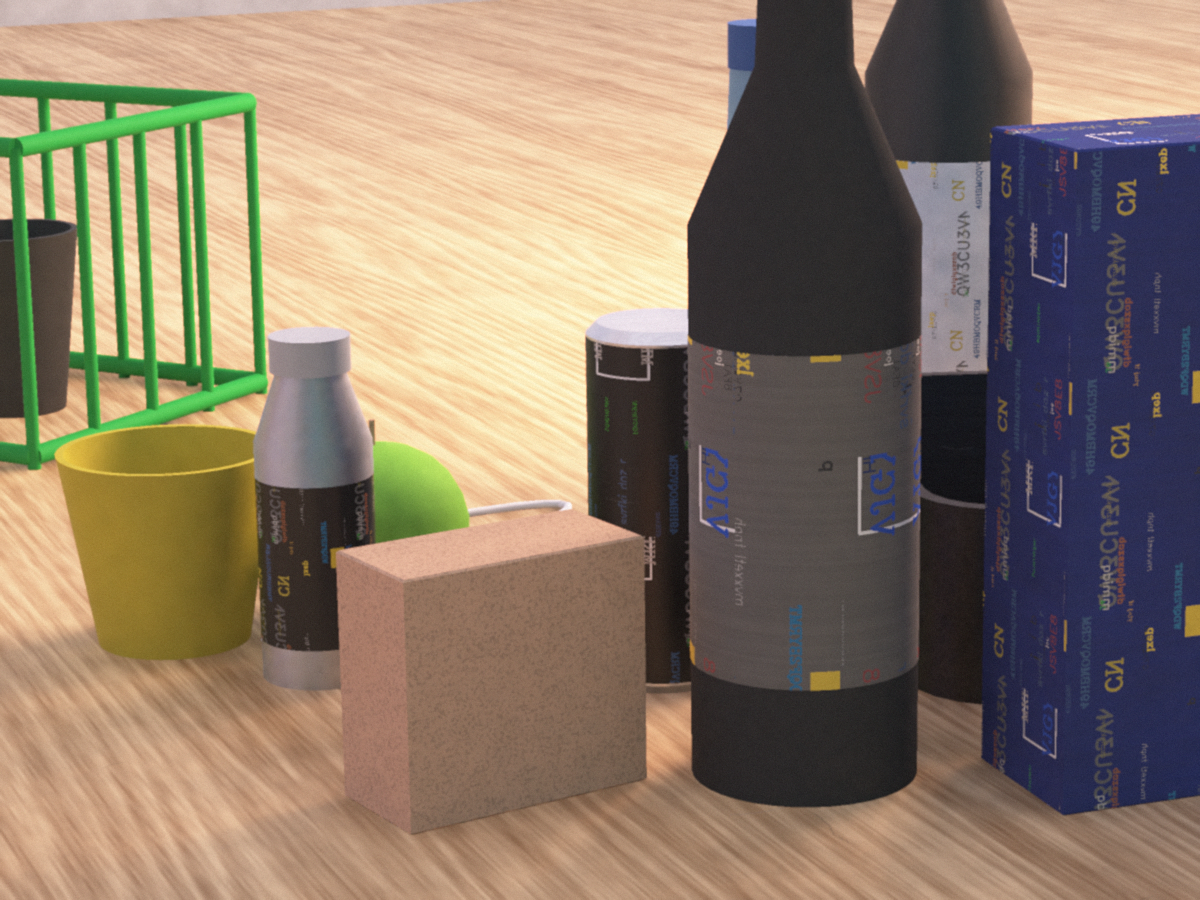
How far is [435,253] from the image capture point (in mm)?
2025

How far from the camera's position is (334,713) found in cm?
109.8

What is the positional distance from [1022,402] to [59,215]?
1335 mm

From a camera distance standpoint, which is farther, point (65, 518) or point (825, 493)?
point (65, 518)

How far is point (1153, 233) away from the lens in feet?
3.12

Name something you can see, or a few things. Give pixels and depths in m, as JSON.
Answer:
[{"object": "bottle", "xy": [308, 502], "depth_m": 1.107}]

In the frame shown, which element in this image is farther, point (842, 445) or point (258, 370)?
point (258, 370)

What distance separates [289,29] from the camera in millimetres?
3473

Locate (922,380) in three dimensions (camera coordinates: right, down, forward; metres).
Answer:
(0.136, -0.029, 1.295)

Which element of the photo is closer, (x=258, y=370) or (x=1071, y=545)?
(x=1071, y=545)

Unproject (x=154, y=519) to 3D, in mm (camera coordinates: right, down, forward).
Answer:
(-166, 26, 1140)

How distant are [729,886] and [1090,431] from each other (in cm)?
18.1

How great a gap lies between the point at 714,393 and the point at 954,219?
0.41 metres

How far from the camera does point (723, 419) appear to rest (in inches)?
38.52

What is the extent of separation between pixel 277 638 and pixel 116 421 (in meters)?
0.41

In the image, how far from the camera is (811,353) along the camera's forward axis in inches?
37.84

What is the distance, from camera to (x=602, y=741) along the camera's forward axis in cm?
101.1

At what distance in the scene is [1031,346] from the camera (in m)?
0.97
